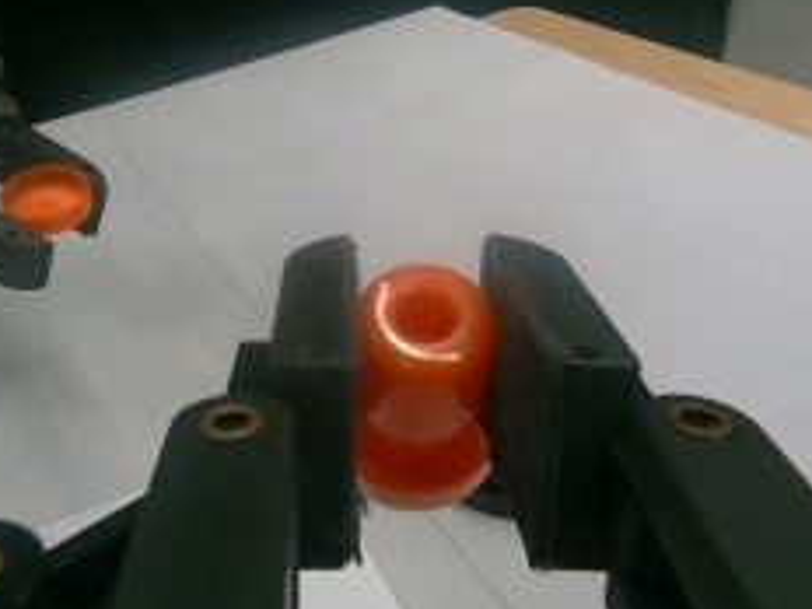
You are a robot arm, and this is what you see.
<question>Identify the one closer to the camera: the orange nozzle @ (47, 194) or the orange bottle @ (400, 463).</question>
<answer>The orange bottle.</answer>
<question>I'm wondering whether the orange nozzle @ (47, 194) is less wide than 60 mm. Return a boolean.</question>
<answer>True</answer>
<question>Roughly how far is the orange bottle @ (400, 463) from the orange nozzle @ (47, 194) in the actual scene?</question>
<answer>17.3 cm.</answer>
